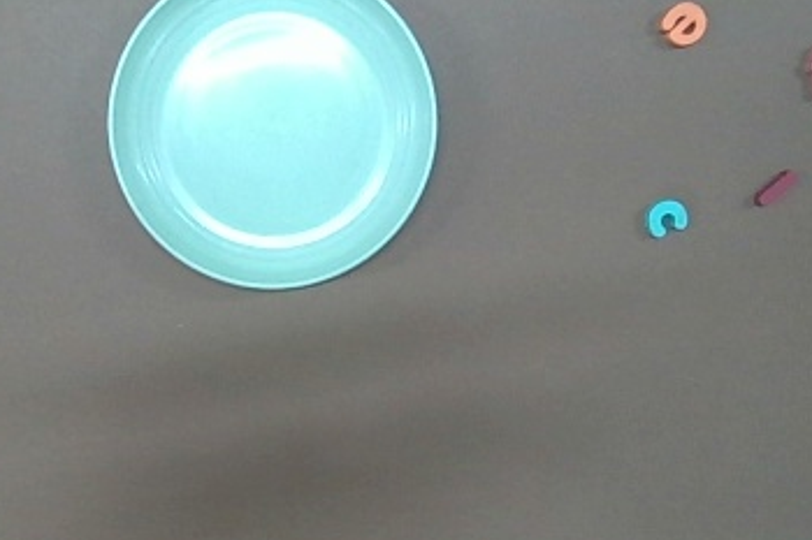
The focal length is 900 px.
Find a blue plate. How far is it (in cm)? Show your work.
Location: (274, 103)
Opposite edges: (110, 122), (435, 122)
Apparent size = 435 - 110 = 325 px
Physical size ≈ 19.6 cm
Depth = focal length × physical size / apparent size = 900 × 19.6 / 325 = 54.3 cm
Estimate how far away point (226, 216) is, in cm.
56.9
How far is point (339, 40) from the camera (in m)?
0.549
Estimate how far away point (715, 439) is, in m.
0.595
